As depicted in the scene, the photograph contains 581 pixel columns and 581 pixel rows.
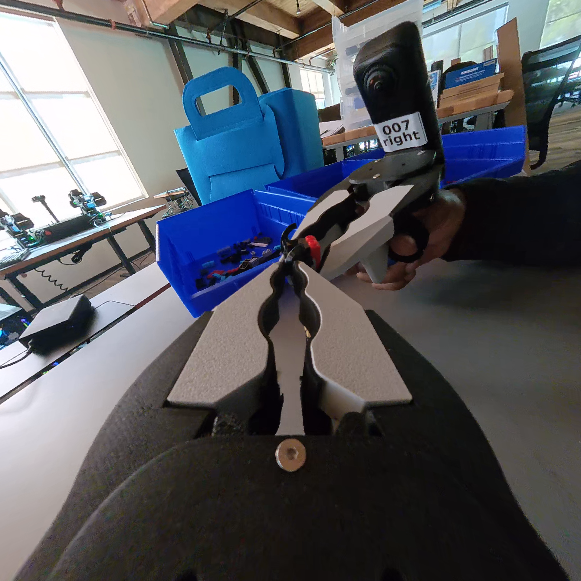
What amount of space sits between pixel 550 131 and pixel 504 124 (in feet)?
12.772

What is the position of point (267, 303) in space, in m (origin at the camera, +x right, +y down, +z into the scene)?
(-0.009, 0.005, 0.100)

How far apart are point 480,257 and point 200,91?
0.607 meters

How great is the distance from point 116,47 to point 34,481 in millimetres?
5238

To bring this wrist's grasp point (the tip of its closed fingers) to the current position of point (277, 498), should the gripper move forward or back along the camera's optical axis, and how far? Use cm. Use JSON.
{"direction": "back", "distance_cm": 10.8}

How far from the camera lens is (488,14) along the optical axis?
4726mm

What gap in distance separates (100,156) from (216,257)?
4.193 meters

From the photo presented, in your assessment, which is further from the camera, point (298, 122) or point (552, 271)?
point (298, 122)

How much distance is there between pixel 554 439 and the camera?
144 mm

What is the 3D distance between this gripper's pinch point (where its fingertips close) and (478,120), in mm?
1601

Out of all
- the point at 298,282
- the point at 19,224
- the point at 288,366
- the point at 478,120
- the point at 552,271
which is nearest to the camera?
the point at 298,282

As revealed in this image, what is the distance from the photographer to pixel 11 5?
2.420 m

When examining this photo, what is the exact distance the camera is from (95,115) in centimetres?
331.9

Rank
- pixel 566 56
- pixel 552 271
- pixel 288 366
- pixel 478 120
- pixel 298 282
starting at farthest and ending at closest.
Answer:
pixel 566 56 → pixel 478 120 → pixel 552 271 → pixel 288 366 → pixel 298 282

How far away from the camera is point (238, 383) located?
6.9 centimetres

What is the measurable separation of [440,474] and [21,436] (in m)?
0.363

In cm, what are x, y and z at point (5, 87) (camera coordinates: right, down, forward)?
(-307.4, -219.2, 263.0)

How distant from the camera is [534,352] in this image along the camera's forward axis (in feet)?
0.626

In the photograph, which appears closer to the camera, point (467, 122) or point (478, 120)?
point (478, 120)

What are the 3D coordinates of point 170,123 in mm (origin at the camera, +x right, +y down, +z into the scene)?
(-2026, -2816, 4106)

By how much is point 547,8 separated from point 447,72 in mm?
6120

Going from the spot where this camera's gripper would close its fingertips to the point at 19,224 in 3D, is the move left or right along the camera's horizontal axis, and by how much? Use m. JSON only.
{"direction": "left", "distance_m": 1.941}

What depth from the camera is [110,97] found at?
11.079 feet

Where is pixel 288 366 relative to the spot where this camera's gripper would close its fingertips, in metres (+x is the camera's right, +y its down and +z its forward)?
(-0.002, 0.089, 0.082)

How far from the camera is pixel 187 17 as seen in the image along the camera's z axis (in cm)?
403.9

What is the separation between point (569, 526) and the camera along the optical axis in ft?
0.379

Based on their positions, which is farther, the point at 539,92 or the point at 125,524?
the point at 539,92
